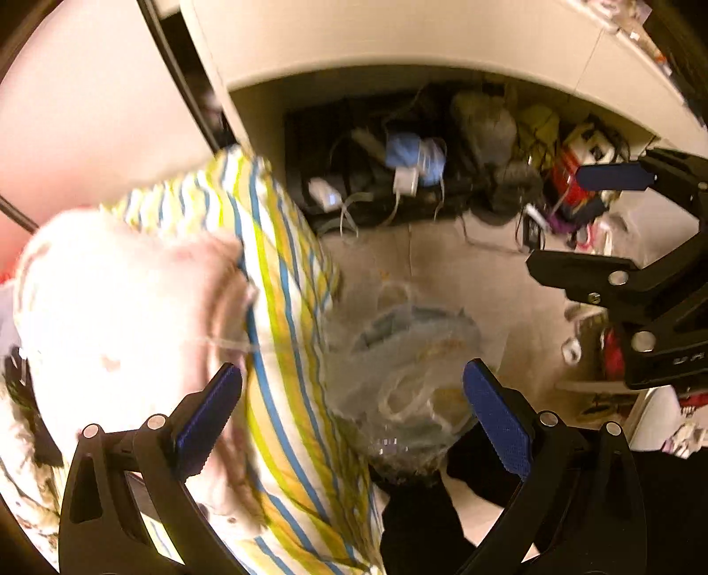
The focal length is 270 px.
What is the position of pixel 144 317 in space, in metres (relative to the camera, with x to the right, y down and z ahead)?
(-0.169, 0.025, 0.173)

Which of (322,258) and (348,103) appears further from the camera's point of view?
(348,103)

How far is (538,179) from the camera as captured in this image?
1.975 feet

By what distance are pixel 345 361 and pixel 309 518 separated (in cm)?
24.2

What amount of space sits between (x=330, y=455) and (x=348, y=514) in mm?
130

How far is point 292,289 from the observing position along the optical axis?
35.9 centimetres

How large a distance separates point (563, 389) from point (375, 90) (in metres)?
1.230

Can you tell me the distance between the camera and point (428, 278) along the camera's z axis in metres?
0.790

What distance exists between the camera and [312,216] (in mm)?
703

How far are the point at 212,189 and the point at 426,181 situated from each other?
0.529 m

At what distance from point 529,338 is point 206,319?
33.79 inches

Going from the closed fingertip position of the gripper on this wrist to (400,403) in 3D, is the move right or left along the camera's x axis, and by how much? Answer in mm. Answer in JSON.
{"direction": "right", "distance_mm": 71}

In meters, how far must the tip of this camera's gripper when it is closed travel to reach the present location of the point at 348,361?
0.289

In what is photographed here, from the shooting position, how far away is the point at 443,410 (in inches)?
14.21

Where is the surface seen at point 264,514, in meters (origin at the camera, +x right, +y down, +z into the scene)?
(-0.105, 0.272, 0.229)

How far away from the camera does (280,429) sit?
0.275 m

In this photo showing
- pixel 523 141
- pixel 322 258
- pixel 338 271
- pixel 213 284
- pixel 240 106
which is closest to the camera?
pixel 213 284

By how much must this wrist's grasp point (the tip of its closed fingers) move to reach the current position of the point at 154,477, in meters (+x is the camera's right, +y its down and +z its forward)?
(-0.048, 0.012, -0.090)

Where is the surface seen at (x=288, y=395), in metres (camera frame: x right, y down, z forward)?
(-0.074, 0.127, 0.296)

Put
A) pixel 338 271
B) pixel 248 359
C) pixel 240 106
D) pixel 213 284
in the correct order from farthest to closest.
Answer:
pixel 338 271, pixel 240 106, pixel 248 359, pixel 213 284

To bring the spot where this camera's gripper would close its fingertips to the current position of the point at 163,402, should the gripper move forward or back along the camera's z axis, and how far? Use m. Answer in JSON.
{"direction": "forward", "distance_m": 0.021}

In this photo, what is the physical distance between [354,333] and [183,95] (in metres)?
0.480

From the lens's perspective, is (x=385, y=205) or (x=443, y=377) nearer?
(x=443, y=377)

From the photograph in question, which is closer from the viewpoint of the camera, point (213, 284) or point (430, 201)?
point (213, 284)

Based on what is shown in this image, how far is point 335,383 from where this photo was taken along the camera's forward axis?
393mm

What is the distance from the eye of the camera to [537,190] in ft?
2.111

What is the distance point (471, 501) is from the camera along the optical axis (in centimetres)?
59.8
